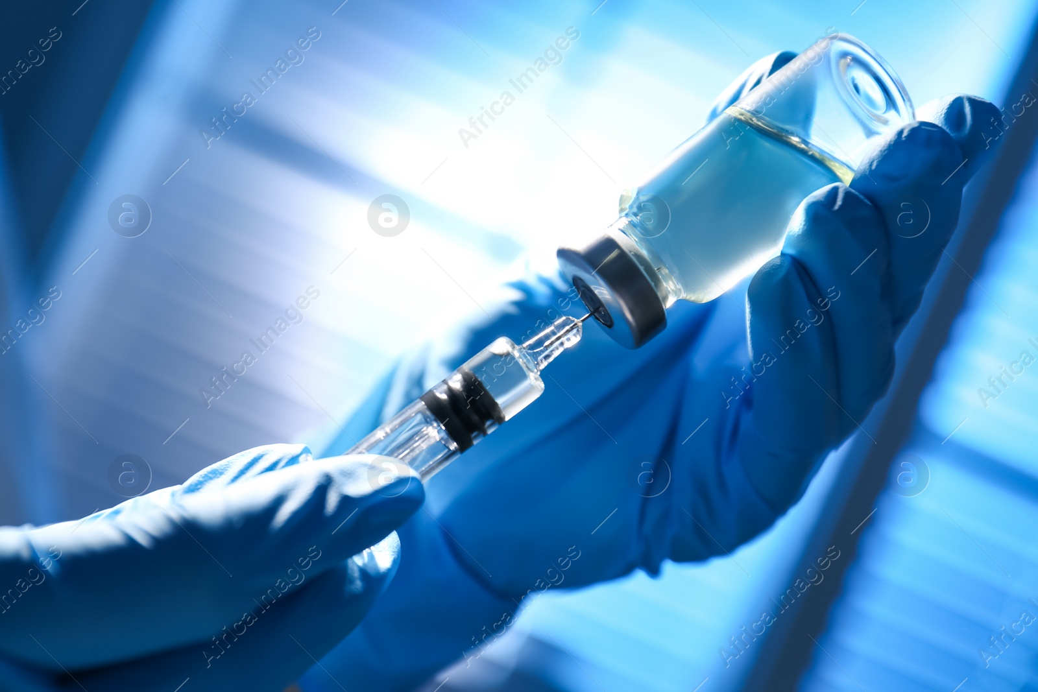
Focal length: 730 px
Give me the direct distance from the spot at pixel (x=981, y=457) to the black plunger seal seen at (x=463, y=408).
Approximately 127 millimeters
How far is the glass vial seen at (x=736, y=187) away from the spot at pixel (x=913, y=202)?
Approximately 26 millimeters
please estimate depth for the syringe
Approximately 111 millimeters
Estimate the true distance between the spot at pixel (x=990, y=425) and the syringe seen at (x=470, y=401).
Approximately 127 millimeters
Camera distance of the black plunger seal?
Approximately 111 millimeters
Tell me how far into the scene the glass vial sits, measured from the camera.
Approximately 106 millimeters
